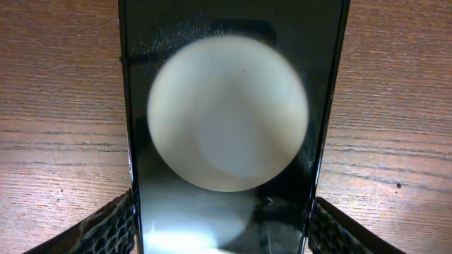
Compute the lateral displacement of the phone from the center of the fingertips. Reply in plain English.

Lining my fingers up with the phone takes a sideways move of 1.3 cm to the left.

